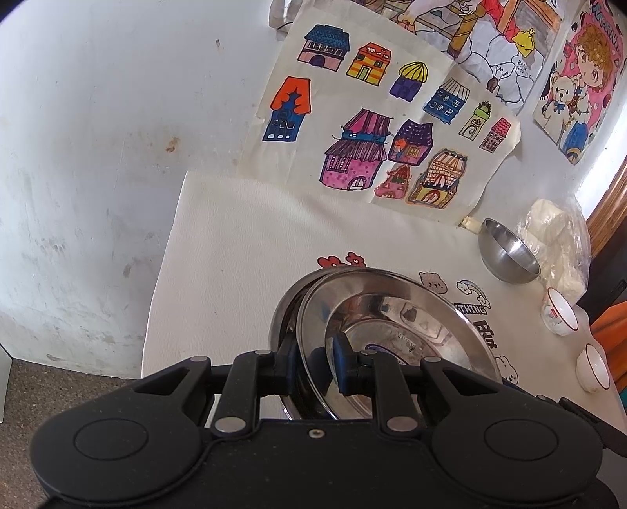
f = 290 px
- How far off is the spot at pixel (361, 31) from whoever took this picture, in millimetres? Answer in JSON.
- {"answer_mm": 225}
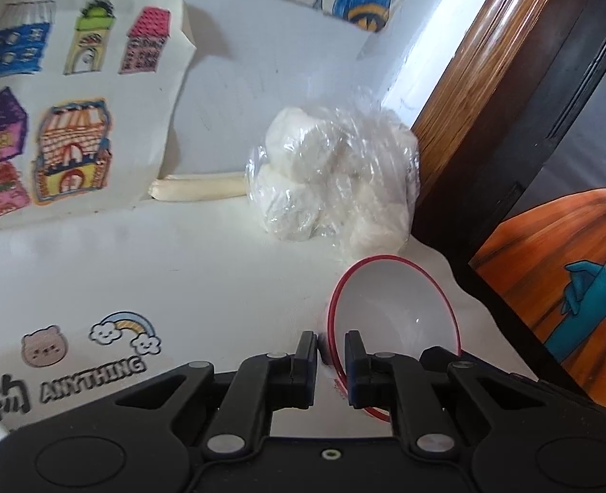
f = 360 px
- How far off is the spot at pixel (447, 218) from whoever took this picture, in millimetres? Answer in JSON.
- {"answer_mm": 704}
